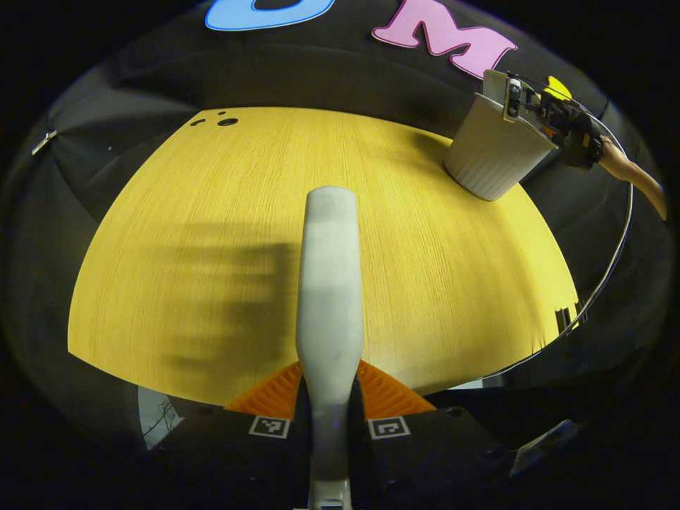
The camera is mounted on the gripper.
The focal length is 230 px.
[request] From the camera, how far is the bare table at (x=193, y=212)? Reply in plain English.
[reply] The camera is separated from the bare table at (x=193, y=212) by 27.2 centimeters.
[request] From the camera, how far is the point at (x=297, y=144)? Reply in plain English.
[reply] The camera is separated from the point at (x=297, y=144) by 40.4 centimeters.
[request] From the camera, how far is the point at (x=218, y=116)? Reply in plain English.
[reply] The camera is separated from the point at (x=218, y=116) by 44.6 centimeters.
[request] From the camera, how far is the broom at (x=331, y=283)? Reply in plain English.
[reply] The camera is separated from the broom at (x=331, y=283) by 11.9 centimeters.
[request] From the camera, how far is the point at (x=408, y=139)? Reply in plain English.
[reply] The camera is separated from the point at (x=408, y=139) by 52.5 centimeters.
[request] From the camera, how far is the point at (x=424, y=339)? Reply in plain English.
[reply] The camera is separated from the point at (x=424, y=339) by 24.8 centimeters.
